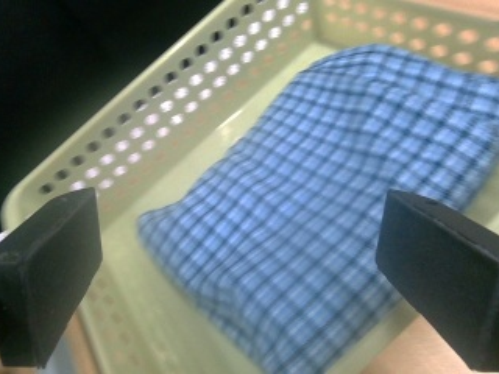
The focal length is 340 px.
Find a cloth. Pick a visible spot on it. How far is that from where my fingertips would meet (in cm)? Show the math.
Where the fingertips would meet: pixel (235, 206), depth ≈ 11.2 cm
Cloth: pixel (382, 120), depth ≈ 18.2 cm
Ahead = object depth - fingertip depth = 18.2 - 11.2 = 7.0 cm
Right of the fingertips ≈ 8.5 cm
Down from the fingertips ≈ -4.2 cm
Total distance = √(ahead² + right² + down²) = √(7.0² + 8.5² + (-4.2)²) = 11.8 cm
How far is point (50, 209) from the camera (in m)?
0.083
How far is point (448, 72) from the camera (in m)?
0.186
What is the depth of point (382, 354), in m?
0.169
